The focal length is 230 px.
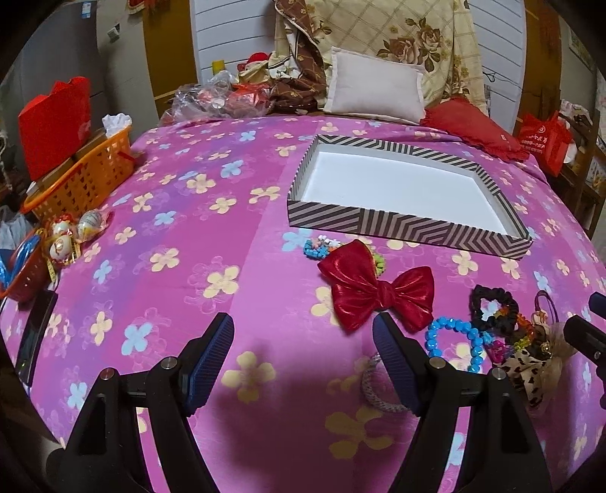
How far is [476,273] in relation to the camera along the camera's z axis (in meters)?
0.211

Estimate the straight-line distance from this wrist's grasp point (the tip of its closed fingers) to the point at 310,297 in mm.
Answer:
73

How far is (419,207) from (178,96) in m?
0.848

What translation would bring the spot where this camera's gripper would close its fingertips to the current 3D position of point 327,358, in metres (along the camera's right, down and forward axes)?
(0.018, 0.045, 0.034)

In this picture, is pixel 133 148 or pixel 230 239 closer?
pixel 230 239

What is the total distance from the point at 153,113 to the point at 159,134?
2.606 ft

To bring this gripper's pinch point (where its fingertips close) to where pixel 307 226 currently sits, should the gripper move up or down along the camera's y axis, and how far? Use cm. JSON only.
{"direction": "up", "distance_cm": 6.6}

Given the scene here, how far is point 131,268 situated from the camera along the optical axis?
23.1 centimetres

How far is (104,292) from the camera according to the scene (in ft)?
0.673

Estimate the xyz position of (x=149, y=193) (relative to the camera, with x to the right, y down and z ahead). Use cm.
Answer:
(-25.9, -10.3, 32.1)

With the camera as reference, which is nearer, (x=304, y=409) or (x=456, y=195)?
(x=304, y=409)

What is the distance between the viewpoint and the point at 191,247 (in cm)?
25.2

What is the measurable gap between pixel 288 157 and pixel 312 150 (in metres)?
0.050

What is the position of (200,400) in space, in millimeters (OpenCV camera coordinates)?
(-37, 52, 66)

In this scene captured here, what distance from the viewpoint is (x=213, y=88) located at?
73.5cm

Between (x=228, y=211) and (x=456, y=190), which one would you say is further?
(x=456, y=190)

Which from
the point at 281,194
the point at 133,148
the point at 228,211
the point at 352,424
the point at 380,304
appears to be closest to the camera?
the point at 352,424

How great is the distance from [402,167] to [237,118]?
0.636 metres

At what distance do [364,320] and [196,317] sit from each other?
0.145 m

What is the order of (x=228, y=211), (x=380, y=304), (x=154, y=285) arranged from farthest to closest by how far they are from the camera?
1. (x=228, y=211)
2. (x=154, y=285)
3. (x=380, y=304)

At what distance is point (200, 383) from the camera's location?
2.73 inches

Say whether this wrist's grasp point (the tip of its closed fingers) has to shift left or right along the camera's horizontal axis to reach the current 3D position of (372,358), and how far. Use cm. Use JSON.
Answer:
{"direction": "right", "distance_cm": 5.3}

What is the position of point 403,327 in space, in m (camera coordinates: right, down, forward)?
(0.085, 0.061, 0.179)

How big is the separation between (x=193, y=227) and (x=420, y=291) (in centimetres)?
27.0

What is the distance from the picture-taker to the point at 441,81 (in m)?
0.664

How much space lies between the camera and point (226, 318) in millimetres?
106

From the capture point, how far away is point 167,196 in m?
0.321
